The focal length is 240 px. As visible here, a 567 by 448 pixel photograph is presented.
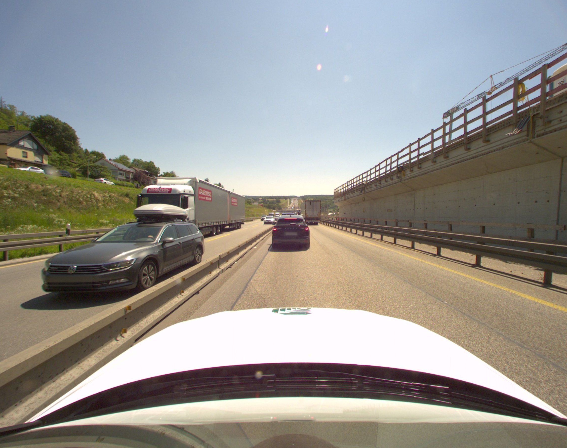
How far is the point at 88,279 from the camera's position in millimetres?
5490

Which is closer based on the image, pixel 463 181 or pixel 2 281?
pixel 2 281

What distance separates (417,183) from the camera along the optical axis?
1704cm

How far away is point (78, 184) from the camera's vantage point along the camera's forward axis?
3993 centimetres

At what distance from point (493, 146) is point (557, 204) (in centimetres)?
301

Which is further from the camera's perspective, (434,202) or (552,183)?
(434,202)

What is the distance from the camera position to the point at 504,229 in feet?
34.8

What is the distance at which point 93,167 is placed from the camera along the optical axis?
230ft

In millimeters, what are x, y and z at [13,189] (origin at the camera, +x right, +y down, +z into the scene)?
(-25959, -3235, 23537)

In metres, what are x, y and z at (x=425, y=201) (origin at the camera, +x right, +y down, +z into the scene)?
(10.10, -1.60, 16.93)

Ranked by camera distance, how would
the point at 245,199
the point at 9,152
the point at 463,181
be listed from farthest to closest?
1. the point at 9,152
2. the point at 245,199
3. the point at 463,181

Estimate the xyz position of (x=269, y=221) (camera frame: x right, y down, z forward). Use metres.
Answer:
(-2.48, -0.51, 42.20)

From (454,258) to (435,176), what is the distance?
26.1 ft

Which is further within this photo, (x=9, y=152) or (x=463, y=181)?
(x=9, y=152)

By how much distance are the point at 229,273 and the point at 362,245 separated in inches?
310

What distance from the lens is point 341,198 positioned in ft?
134

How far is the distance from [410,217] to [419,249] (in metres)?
9.66

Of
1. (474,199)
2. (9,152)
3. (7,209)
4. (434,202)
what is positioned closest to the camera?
(474,199)

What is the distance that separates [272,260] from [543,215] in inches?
406

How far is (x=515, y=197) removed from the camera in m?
10.0

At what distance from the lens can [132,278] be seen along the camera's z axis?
17.4 feet

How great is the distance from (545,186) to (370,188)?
55.3ft

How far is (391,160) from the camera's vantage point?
1975 centimetres
